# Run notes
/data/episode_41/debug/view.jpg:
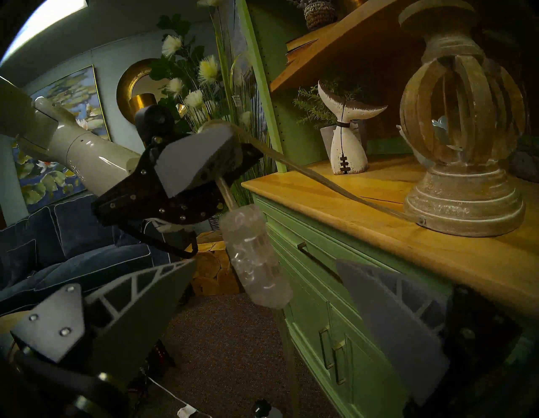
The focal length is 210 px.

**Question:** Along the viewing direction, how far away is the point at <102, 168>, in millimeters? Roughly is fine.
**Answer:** 283

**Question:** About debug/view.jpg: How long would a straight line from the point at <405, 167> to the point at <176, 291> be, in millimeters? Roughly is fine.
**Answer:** 509

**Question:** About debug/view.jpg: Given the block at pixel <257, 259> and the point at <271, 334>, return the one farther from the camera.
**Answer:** point at <271, 334>

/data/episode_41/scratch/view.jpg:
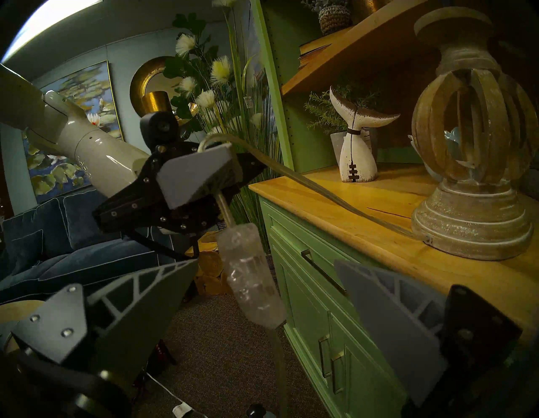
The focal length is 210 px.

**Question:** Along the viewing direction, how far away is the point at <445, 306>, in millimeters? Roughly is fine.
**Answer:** 55

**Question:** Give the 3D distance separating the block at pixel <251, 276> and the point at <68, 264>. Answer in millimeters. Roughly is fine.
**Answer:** 1818

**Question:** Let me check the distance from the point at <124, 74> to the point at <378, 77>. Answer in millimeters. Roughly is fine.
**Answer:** 2329

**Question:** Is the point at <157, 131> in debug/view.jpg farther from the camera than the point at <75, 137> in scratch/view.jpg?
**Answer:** no

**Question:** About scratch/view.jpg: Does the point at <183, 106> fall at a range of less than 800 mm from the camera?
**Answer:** no

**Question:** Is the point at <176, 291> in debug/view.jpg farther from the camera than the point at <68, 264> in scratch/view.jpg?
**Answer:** no

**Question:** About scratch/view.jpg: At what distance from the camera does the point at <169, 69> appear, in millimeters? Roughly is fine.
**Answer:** 1497

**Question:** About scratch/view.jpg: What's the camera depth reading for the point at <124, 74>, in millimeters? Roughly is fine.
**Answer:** 1757

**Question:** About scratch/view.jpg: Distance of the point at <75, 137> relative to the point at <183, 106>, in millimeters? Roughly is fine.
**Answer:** 1644

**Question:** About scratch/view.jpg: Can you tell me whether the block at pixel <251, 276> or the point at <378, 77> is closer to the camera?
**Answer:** block at pixel <251, 276>

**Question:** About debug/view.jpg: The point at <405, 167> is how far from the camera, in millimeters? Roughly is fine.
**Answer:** 431

